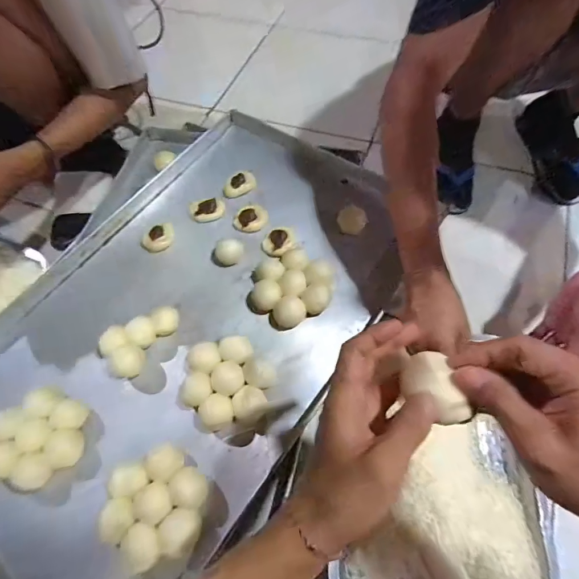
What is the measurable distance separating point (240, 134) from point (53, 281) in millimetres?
416

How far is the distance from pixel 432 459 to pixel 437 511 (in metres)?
0.054

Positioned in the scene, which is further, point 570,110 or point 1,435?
point 570,110

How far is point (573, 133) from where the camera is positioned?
28.35 inches

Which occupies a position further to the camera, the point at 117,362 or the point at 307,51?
the point at 307,51

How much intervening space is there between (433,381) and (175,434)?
1.210 feet

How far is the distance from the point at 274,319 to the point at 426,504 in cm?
28.5

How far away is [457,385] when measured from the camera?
252 mm

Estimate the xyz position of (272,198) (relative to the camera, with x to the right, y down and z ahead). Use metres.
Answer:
(-0.033, -0.178, 0.719)

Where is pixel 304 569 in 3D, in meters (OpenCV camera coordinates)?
(0.009, 0.170, 0.225)

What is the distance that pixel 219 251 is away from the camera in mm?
578

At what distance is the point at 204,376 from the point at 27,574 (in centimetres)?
27.7

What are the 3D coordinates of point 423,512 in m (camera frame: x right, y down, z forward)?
(0.149, 0.249, 0.414)

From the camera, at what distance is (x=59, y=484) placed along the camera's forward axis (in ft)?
1.465

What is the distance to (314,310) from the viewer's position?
20.36 inches

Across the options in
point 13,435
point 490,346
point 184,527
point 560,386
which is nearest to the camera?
point 560,386

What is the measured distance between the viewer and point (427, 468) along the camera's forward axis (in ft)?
1.402

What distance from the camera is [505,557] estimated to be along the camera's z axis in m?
0.417

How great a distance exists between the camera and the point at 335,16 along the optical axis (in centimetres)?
96.7

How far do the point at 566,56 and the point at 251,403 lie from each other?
79.7 cm

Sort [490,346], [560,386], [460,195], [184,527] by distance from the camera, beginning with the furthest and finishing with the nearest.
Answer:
1. [460,195]
2. [184,527]
3. [490,346]
4. [560,386]

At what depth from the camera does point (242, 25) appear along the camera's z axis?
3.452 feet
